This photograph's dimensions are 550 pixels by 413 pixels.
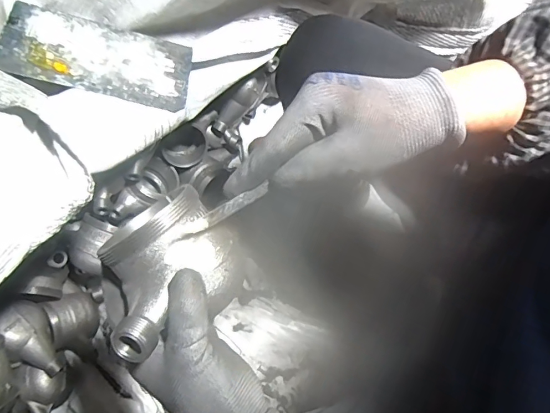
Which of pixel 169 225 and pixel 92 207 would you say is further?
pixel 92 207

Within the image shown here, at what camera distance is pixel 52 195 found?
0.451 meters

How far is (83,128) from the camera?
1.729ft

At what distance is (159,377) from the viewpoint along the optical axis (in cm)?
26.7

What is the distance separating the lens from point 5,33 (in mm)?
529

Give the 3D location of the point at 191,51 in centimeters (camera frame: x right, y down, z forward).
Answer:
(-12.0, -22.3, 62.0)

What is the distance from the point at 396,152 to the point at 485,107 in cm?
7.7

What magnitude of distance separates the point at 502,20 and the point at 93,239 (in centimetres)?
66.6

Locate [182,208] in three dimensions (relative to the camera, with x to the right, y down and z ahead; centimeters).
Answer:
(-5.9, 0.1, 27.6)

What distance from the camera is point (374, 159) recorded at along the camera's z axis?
0.250m

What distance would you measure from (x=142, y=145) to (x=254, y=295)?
313 mm

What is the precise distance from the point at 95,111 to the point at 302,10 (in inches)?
12.47

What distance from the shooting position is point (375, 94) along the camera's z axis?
9.62 inches

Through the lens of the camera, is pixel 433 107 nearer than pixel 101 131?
Yes

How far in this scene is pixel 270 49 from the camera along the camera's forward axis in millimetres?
635

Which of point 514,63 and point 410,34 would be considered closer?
point 514,63

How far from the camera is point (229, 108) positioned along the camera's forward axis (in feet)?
2.375

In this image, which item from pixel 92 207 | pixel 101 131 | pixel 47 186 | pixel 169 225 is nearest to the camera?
pixel 169 225

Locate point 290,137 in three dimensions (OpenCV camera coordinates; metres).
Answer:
(0.009, -0.041, 0.256)

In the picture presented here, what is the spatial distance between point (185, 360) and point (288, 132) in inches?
5.74

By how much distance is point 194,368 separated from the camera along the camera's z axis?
252mm

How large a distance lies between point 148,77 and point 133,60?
34mm

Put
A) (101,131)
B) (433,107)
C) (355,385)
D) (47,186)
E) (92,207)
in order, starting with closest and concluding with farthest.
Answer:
(433,107)
(47,186)
(101,131)
(92,207)
(355,385)
